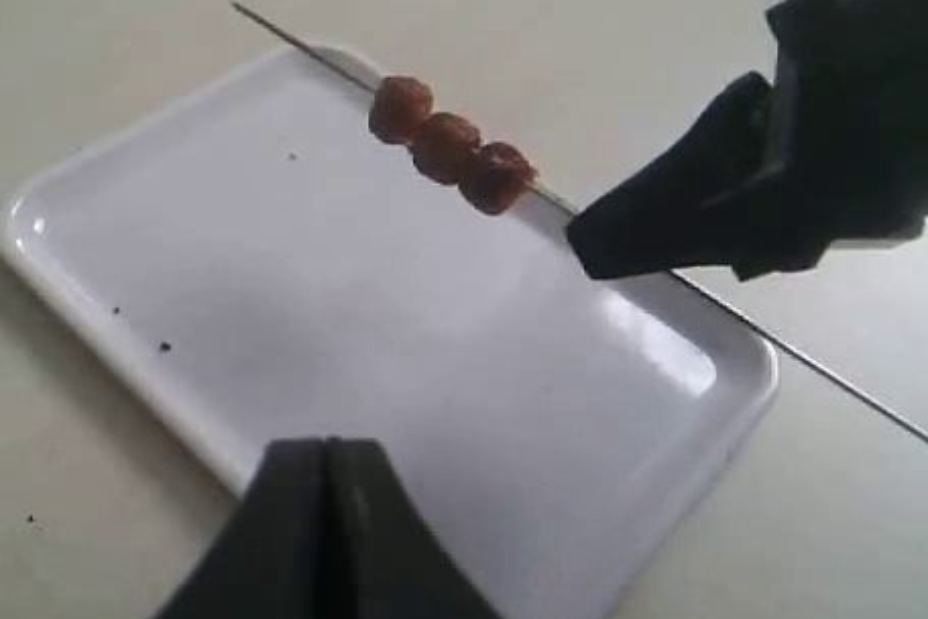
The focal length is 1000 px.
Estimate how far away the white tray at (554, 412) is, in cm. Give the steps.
Physical size ~ 26.7 cm
Edge pixels: (75, 157), (678, 518)
Size in the image = sqrt((678 - 75)**2 + (518 - 157)**2) = 703 px
Distance from the camera = focal length * physical size / size in the image = 1000 * 26.7 / 703 = 38.0 cm
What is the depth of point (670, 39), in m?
0.53
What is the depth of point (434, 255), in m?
0.41
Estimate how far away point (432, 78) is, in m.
0.49
